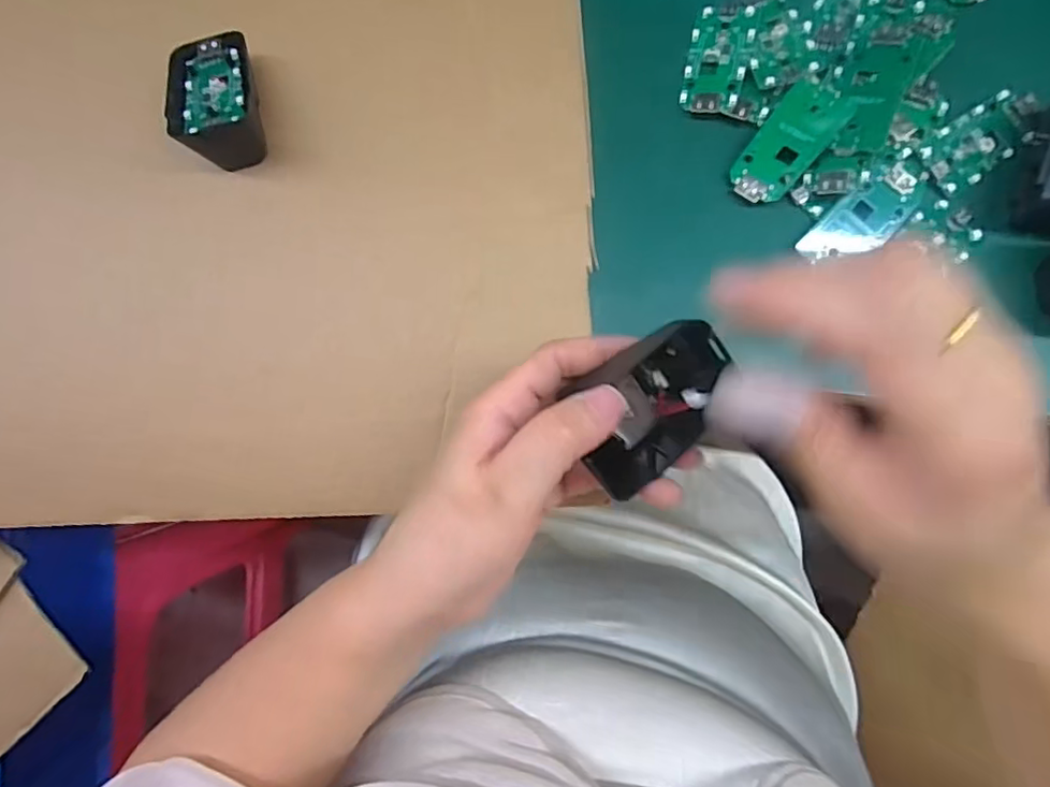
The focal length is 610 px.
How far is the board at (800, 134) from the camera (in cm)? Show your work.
Edges: (831, 90), (743, 199)
True size ≈ 7.1 cm
Size in pixels = √((831 − 743)² + (199 − 90)²) = 140 px
Distance = focal length × true size ÷ size in pixels = 610 × 7.1 ÷ 140 = 30.9 cm
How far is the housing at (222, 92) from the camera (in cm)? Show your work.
Edges: (228, 31), (228, 171)
True size ≈ 7.6 cm
Size in pixels = 171 − 31 = 140 px
Distance = focal length × true size ÷ size in pixels = 610 × 7.6 ÷ 140 = 33.1 cm
